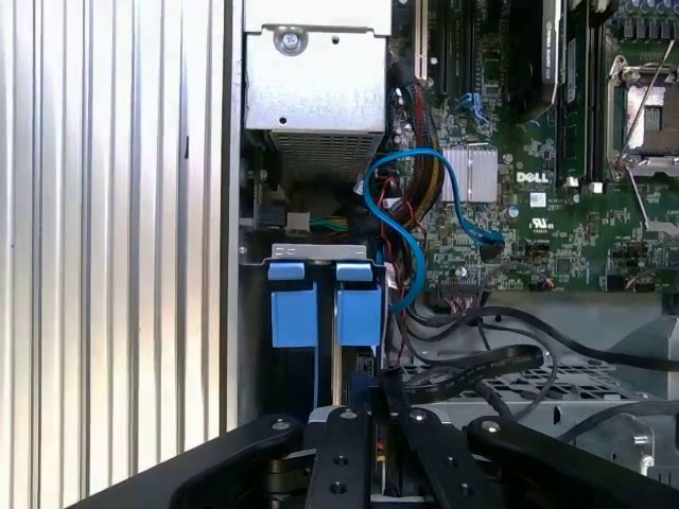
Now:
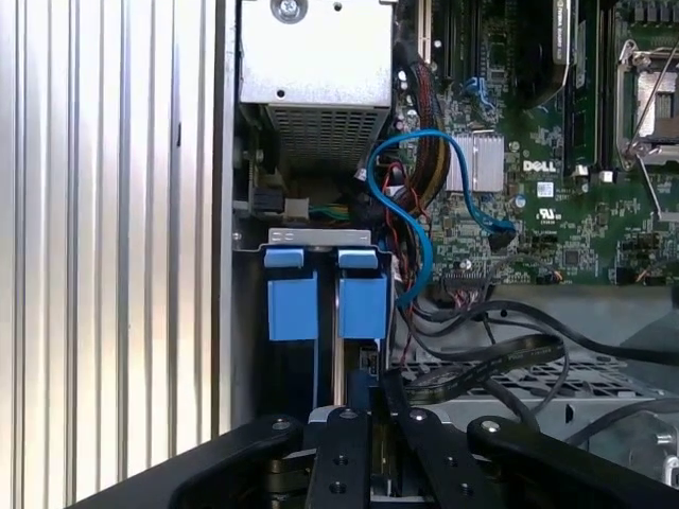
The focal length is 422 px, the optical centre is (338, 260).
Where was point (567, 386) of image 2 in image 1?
[555, 389]
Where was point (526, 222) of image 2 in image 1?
[519, 231]
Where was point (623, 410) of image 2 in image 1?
[607, 412]
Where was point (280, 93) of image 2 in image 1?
[282, 120]
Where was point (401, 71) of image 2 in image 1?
[398, 89]
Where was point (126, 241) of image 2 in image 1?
[137, 249]
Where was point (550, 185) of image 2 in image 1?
[542, 195]
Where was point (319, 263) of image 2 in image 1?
[319, 275]
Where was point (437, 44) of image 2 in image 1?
[433, 60]
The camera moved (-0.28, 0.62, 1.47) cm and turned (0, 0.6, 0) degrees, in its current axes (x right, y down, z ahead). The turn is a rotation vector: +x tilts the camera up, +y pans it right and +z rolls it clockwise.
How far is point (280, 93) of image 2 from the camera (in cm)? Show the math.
Same point in image 1: (282, 120)
Lens distortion: small
Without the rotation = (282, 120) rotated by (0, -0.6, 0) degrees = (277, 120)
Disparity in y = 120 − 93 = 27 px
Pixels from centre = 120 − 260 = -140 px
Depth = (focal length × move down − pixels from centre × move ahead) ÷ disparity = (422 × 0.62 − (-140) × 1.47) ÷ 27 = (261.64 − (-205.8)) ÷ 27 = 467.44 ÷ 27 = 17.3 cm
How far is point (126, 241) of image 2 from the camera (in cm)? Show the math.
Same point in image 1: (137, 249)
Lens distortion: small
Without the rotation = (137, 249) rotated by (0, -0.6, 0) degrees = (132, 249)
Disparity in y = 249 − 241 = 8 px, too small to triangulate
Depth by eye ≈ 32.0 cm
